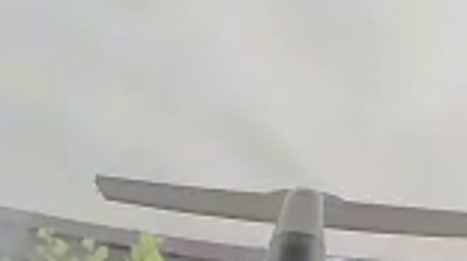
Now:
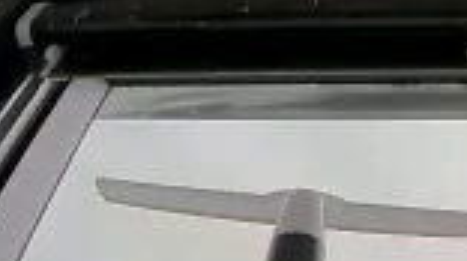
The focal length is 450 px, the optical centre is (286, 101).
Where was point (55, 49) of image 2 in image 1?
out of view
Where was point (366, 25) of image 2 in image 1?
out of view
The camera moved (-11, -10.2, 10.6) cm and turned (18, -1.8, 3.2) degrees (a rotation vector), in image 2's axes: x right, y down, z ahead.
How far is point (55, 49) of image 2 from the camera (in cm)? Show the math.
In image 1: out of view, so can't triangulate
Depth by eye ~ 36.0 cm
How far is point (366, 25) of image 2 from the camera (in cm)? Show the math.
In image 1: out of view, so can't triangulate
Depth by eye ~ 32.6 cm
